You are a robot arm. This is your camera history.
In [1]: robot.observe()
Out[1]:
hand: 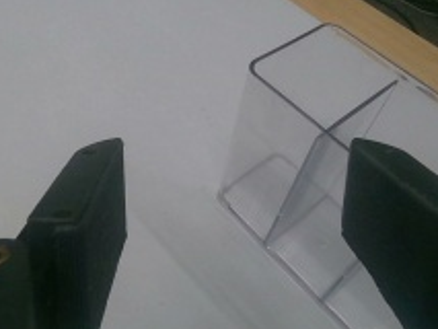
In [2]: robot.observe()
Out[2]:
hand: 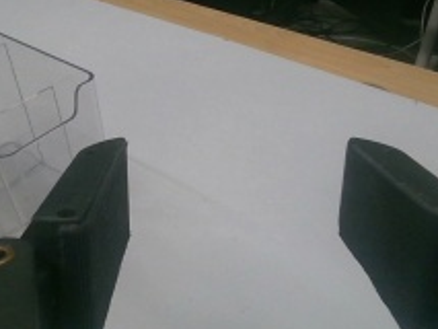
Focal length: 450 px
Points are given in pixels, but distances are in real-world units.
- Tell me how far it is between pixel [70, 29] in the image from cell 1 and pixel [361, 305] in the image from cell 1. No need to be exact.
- 278mm.
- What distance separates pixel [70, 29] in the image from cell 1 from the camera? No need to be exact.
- 338mm.
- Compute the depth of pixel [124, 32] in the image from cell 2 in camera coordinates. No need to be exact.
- 493mm.
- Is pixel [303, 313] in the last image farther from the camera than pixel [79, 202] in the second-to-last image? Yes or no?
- Yes.
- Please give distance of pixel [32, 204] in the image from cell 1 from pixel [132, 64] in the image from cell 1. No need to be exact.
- 133mm.
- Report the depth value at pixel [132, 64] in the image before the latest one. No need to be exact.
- 327mm.
